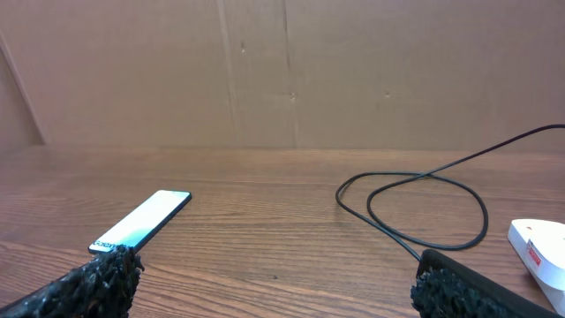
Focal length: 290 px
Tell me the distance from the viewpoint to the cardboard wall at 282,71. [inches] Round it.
24
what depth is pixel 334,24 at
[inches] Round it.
21
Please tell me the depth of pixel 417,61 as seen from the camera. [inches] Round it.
21
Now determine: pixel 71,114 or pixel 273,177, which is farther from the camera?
pixel 71,114
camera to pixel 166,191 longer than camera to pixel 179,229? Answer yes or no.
yes
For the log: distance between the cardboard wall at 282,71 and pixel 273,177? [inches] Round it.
9
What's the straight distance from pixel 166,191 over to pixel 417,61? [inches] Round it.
20
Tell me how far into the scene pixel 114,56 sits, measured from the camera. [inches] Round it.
28
